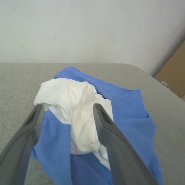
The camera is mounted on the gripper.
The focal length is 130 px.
the spot at 97,66 z distance from camera (metres) = 0.502
deeper object, the spot at 161,100 vs the spot at 182,68 = spot at 182,68
camera distance the spot at 144,23 minus the spot at 142,95 (metres) = 0.264
the spot at 109,70 camera depth (metres) = 0.502
est. distance the spot at 117,74 to the spot at 144,23 (metres) = 0.401
the spot at 117,74 camera depth (metres) = 0.493
